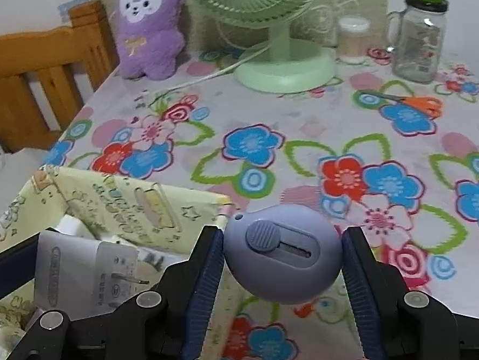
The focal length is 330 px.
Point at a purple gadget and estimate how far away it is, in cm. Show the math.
Location: (282, 261)
Edge pixels: (283, 204), (283, 304)
Size in pixels = 304 - 204 = 100 px
True size ~ 3.7 cm
Distance = focal length * true size / size in pixels = 330 * 3.7 / 100 = 12.2 cm
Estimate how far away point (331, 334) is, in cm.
23.5
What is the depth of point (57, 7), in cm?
55.8
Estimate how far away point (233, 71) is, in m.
0.558
